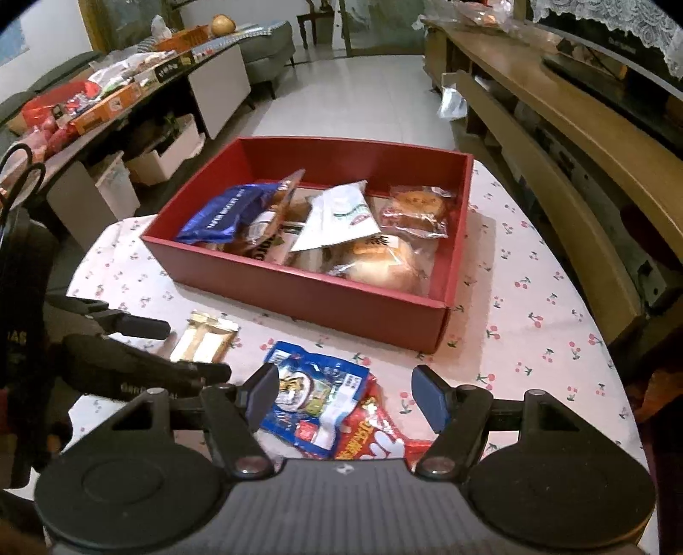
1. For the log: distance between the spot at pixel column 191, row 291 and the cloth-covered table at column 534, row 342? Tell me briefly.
That's roughly 32.9 centimeters.
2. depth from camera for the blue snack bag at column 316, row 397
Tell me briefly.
It's roughly 20.7 centimeters from the lens.
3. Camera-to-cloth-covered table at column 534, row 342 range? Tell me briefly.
Somewhere near 22.9 centimeters.
